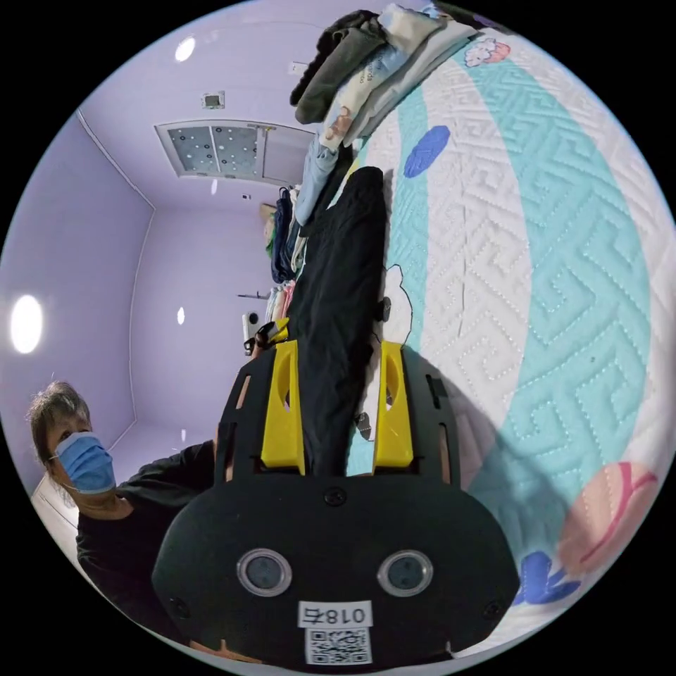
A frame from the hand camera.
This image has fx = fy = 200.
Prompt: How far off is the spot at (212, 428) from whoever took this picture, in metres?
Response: 2.086 m

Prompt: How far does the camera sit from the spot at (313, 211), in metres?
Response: 0.438 m

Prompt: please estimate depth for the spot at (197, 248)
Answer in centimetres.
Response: 175.3 cm

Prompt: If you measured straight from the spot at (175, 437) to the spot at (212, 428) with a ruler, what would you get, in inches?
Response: 21.1 in

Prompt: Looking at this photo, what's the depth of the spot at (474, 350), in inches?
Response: 3.1 in

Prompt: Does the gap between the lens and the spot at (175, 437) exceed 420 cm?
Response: nope

